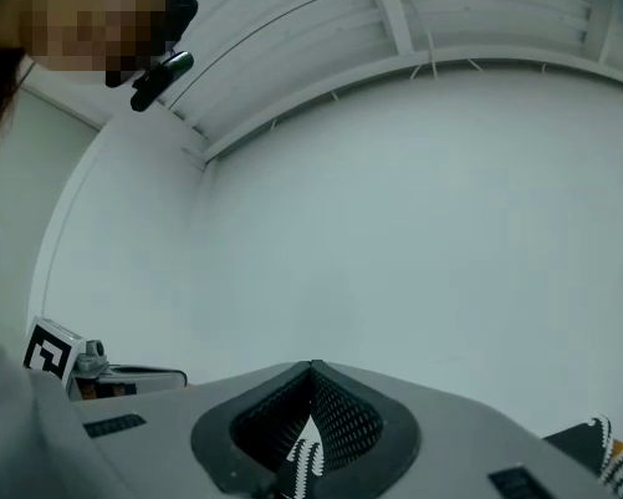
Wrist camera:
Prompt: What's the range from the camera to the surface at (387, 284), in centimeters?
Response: 69.8 cm.

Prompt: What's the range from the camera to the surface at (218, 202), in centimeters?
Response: 147.0 cm.

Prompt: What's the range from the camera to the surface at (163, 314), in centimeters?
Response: 110.9 cm.

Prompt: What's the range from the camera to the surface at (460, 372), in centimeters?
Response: 46.1 cm.

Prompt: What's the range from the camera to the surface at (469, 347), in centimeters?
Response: 48.0 cm.

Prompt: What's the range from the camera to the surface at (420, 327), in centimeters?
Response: 58.4 cm.

